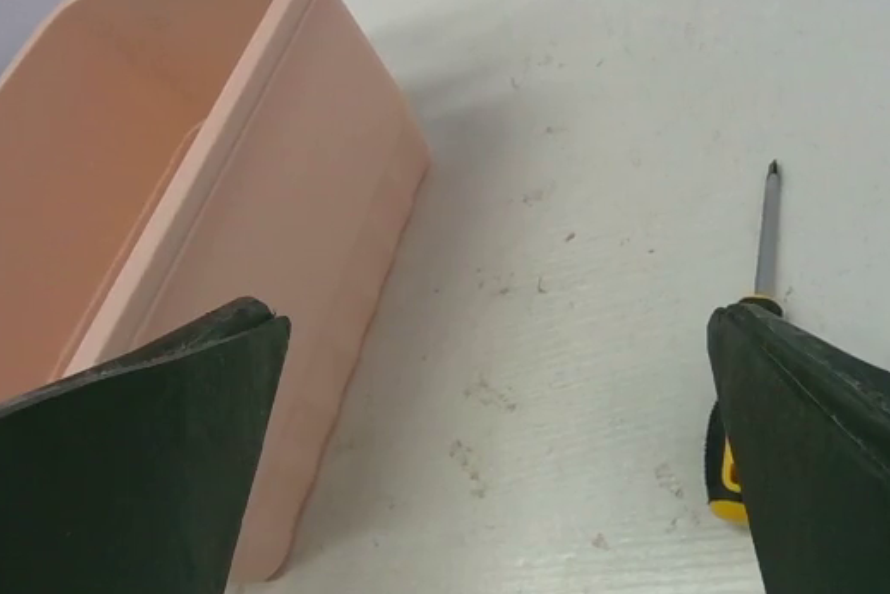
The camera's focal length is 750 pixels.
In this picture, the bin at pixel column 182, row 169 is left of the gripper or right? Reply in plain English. To grasp the bin at pixel column 182, row 169, the jaws have to slide left.
